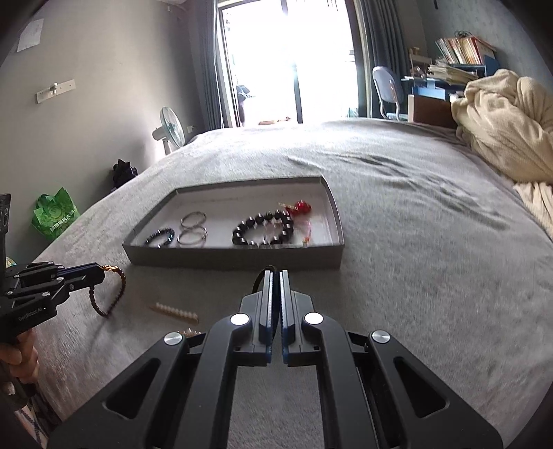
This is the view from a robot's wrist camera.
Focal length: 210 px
What's the range from the camera to the surface at (450, 286)? Report lengths in centimetres.
Answer: Approximately 17.6 cm
What's the range from the camera to the surface at (203, 257)? Report lengths in centimetres.
Answer: Approximately 23.4 cm
What's the range from the camera to the surface at (398, 149)? Report lengths in centimetres.
Answer: Approximately 59.8 cm
What's the range from the camera to the surface at (268, 337)? Report lengths in centimetres.
Answer: Approximately 7.3 cm
What's the range from the camera to the surface at (138, 321)? Report lengths in centimetres.
Answer: Approximately 18.2 cm
